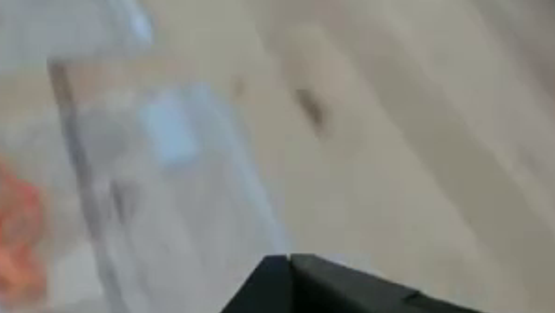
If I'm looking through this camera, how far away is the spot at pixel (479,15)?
approx. 0.423m
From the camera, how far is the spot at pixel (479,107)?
approx. 0.362m
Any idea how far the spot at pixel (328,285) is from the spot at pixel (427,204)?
approx. 0.229m
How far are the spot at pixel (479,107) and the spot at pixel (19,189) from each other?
approx. 0.259m
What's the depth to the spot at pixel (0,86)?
approx. 0.330m
